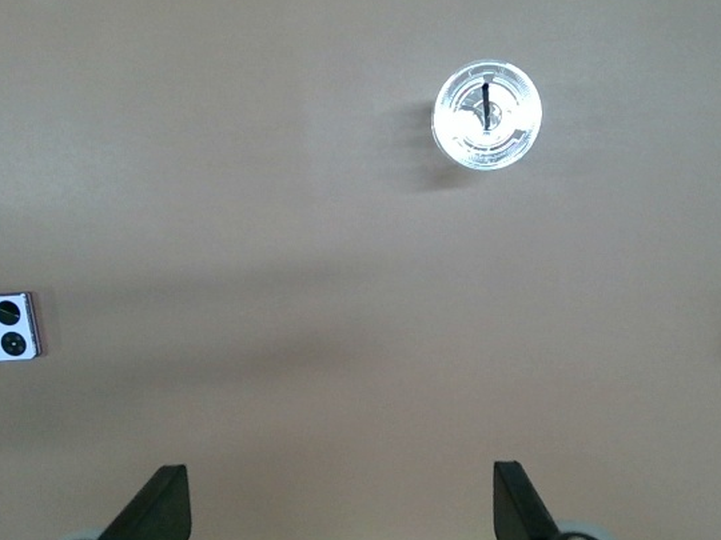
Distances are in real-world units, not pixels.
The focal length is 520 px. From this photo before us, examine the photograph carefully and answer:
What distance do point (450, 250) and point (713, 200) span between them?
320 millimetres

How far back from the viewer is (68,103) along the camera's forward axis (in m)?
0.620

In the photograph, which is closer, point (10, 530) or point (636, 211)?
point (636, 211)

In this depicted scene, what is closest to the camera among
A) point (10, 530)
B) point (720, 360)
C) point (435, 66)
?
point (435, 66)

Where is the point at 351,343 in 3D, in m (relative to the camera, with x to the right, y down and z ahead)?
(-0.011, 0.093, 0.651)

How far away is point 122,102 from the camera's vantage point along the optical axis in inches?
24.29

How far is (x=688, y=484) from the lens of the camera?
0.663m

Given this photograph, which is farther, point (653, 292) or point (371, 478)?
point (371, 478)

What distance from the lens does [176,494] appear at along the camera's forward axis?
5.55 inches

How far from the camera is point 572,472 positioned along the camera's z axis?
0.667 meters

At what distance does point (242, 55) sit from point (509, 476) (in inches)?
23.00

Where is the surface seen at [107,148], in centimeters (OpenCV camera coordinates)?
(-30.2, -14.5, 62.6)

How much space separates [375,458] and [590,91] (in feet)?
1.719

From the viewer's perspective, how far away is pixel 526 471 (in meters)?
0.669

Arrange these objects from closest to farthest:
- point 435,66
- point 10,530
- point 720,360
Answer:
point 435,66 < point 720,360 < point 10,530

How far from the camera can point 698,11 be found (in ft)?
1.876

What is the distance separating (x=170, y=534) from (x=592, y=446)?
2.140ft

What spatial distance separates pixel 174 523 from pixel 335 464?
1.879ft

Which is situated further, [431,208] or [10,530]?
[10,530]

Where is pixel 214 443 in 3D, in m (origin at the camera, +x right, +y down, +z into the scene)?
(-0.193, 0.230, 0.681)

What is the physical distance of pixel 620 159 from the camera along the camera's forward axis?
60.2 cm

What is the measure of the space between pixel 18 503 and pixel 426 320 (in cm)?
61.3

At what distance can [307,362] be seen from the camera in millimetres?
657
